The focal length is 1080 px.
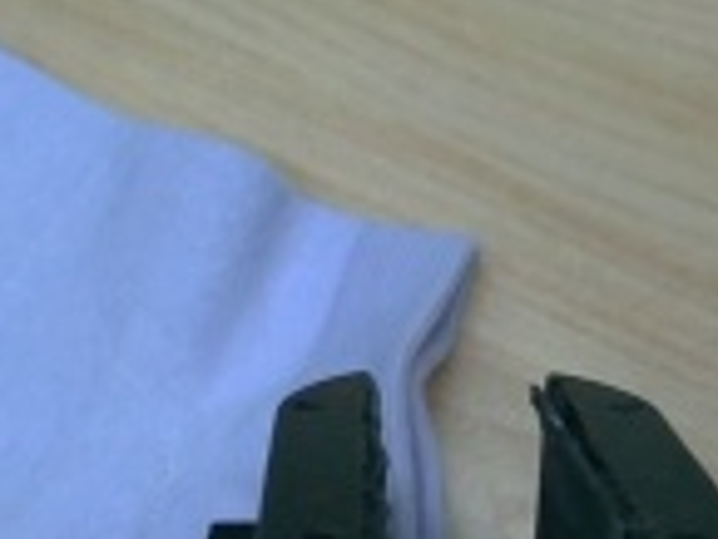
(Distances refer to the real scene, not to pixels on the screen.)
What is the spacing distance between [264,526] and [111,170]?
0.103 meters

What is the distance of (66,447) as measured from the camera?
0.138 m

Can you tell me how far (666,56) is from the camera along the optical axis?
16.7 centimetres

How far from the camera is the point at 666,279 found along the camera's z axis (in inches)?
5.76

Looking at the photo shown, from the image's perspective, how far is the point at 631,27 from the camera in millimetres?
171

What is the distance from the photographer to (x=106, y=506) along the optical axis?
0.128 m

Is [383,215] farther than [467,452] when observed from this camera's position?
Yes

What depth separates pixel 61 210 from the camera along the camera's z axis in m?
0.166

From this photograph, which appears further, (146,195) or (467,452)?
(146,195)

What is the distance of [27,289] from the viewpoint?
0.160 meters

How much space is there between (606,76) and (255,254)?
61 millimetres

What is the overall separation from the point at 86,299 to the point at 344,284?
0.039m

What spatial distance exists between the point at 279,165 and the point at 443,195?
2.6 centimetres

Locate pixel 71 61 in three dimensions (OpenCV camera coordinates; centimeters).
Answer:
(-4.8, -3.4, 18.6)

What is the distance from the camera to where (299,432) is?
0.297 ft

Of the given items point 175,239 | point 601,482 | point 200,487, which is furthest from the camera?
point 175,239

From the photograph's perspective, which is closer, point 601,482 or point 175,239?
point 601,482

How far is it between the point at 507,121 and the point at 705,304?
0.137 ft

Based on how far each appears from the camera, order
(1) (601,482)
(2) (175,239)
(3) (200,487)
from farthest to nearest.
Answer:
(2) (175,239)
(3) (200,487)
(1) (601,482)

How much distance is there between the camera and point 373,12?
0.181m

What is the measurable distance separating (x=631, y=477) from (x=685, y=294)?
0.069m

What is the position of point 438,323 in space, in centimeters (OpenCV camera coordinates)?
(1.0, 0.7, 14.1)

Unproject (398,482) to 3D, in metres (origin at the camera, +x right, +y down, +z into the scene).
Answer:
(0.005, 0.025, 0.124)
